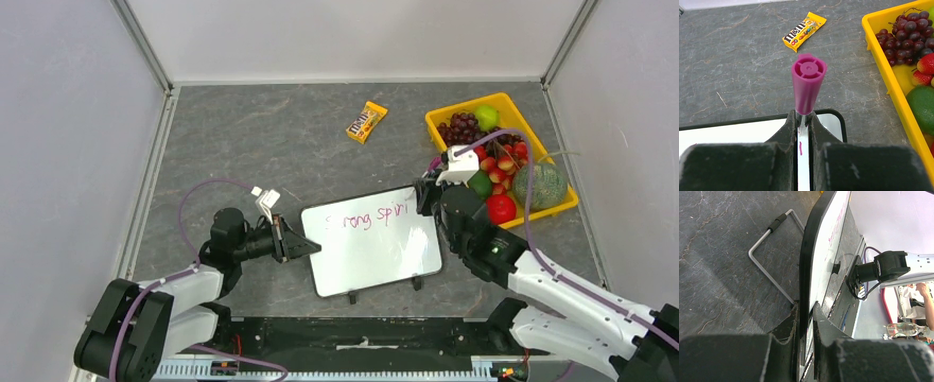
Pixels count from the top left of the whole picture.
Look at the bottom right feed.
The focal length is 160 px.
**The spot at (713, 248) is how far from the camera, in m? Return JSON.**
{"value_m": 0.168}

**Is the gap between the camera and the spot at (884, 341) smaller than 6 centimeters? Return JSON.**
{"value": true}

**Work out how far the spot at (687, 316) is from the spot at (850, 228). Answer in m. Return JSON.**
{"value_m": 0.607}

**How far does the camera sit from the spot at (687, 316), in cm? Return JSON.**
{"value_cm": 13.9}

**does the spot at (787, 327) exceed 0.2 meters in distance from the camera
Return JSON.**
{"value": false}

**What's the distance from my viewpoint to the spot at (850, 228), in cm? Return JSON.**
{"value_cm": 61.6}

